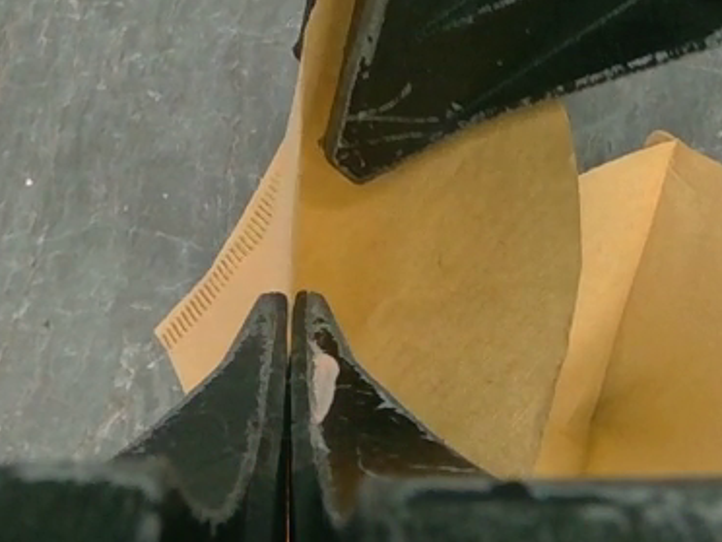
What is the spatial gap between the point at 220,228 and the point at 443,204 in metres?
0.299

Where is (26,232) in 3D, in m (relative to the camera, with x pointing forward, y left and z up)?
(0.492, 0.202, 0.023)

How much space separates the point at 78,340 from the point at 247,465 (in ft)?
1.356

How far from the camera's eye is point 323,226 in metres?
0.172

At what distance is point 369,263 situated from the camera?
0.175 meters

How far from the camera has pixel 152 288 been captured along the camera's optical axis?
461 millimetres

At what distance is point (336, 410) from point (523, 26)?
0.084 m

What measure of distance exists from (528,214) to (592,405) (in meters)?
0.128

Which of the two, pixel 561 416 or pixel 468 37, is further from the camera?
pixel 561 416

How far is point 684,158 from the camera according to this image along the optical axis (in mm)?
230

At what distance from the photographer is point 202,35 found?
50.0cm

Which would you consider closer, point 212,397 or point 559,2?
point 212,397

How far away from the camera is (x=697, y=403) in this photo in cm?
24.8

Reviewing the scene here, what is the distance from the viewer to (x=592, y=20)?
0.474ft

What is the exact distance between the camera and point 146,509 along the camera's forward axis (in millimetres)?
34

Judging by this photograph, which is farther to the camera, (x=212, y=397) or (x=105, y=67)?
(x=105, y=67)

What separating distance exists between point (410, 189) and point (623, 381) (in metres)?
0.140

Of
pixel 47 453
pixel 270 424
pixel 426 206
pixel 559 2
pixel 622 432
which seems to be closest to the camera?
pixel 270 424

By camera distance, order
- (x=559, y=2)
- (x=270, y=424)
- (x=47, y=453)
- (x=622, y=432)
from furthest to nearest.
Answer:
(x=47, y=453)
(x=622, y=432)
(x=559, y=2)
(x=270, y=424)

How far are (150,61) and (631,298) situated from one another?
0.349 m

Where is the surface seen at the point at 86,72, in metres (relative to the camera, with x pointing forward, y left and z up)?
(0.513, 0.174, 0.125)

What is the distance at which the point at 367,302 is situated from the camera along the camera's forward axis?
175 mm

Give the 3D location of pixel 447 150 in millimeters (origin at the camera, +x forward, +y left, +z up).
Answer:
(174, -17, 25)
